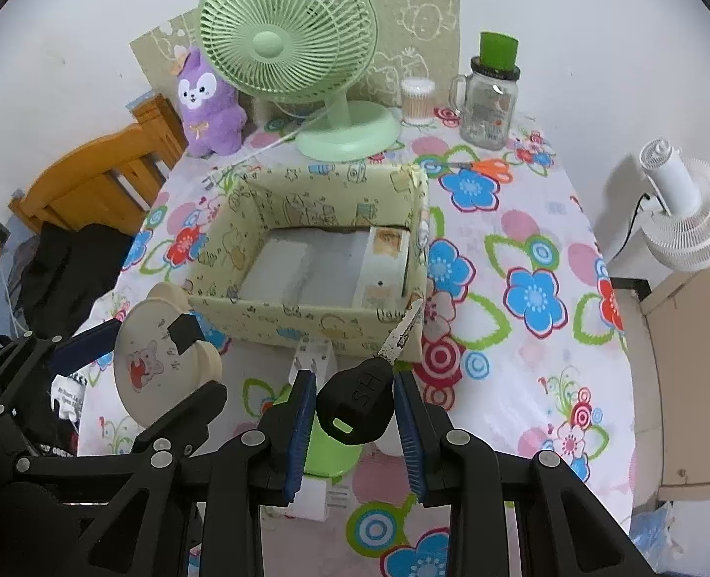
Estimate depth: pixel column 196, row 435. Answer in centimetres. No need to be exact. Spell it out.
ten centimetres
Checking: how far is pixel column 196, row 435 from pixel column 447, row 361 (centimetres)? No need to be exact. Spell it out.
twenty-three centimetres
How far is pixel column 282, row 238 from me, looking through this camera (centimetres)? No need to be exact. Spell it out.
thirty-six centimetres
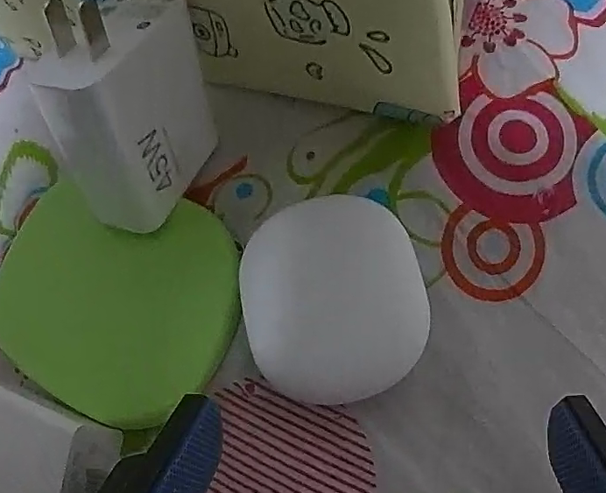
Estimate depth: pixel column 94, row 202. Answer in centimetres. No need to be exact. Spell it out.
fifteen centimetres
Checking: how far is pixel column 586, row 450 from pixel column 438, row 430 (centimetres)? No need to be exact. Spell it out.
five centimetres
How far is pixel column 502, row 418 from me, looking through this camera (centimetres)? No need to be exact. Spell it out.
thirteen centimetres
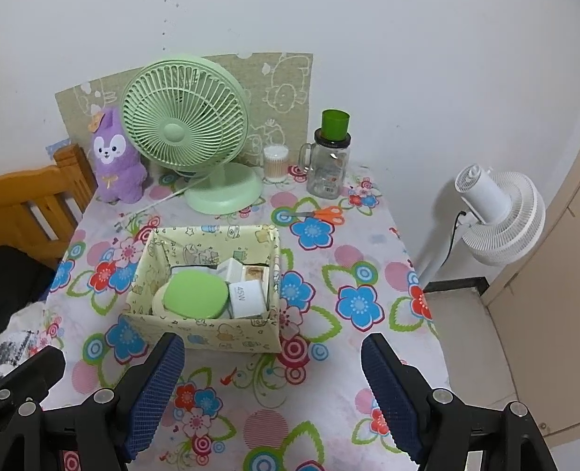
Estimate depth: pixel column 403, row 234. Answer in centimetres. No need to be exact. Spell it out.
ninety-five centimetres
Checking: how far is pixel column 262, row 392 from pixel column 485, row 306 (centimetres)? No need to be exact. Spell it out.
one hundred forty-three centimetres
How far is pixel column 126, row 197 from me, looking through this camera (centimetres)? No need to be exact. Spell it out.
fifty-eight centimetres
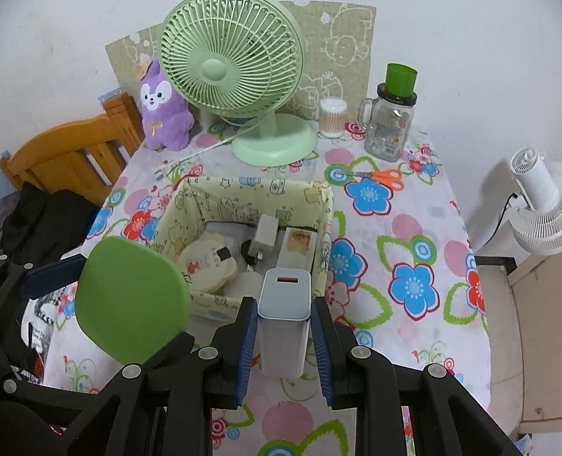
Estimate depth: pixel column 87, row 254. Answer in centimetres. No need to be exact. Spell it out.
thirty-eight centimetres
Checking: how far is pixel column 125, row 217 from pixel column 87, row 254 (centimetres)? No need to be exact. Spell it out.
eleven centimetres
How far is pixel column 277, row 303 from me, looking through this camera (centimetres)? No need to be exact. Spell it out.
thirteen centimetres
